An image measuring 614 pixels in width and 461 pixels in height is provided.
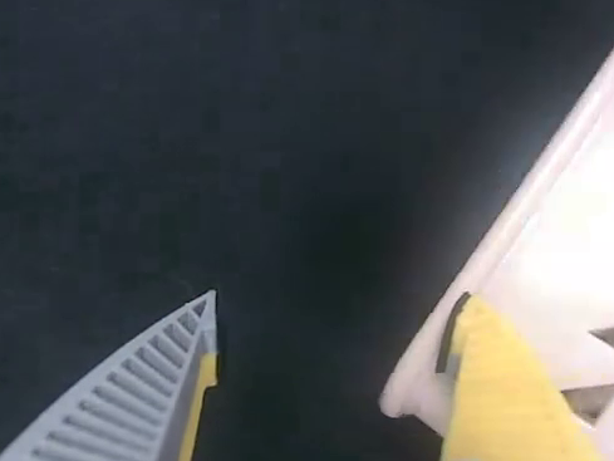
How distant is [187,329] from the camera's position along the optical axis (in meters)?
0.119

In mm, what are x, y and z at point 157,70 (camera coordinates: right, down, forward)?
(-40, -42, 150)

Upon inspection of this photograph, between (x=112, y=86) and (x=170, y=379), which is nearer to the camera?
(x=170, y=379)

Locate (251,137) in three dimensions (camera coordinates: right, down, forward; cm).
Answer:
(-1.5, -2.5, 15.5)

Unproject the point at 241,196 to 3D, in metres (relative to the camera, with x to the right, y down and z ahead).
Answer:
(-0.018, -0.009, 0.158)

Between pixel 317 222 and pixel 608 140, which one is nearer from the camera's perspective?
pixel 608 140

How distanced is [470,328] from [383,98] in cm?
6.9

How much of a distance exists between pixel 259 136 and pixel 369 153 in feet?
0.102

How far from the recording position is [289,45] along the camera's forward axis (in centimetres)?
15.2

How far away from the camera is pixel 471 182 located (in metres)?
0.163

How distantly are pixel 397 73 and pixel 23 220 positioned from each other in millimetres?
110

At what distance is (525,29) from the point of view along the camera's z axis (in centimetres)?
15.7

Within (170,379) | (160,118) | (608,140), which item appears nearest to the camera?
(170,379)

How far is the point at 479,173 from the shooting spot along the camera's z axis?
0.163 m

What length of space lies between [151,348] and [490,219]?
103mm

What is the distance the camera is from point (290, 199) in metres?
0.159

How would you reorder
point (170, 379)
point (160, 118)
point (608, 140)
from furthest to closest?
point (160, 118)
point (608, 140)
point (170, 379)

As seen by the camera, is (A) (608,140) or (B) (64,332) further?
(B) (64,332)

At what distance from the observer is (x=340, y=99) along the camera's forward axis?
15.6cm

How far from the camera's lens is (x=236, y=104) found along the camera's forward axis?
0.154 m

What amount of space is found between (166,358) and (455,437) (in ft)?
0.179

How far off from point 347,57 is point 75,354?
11.3cm

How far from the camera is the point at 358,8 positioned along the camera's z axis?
0.499 feet
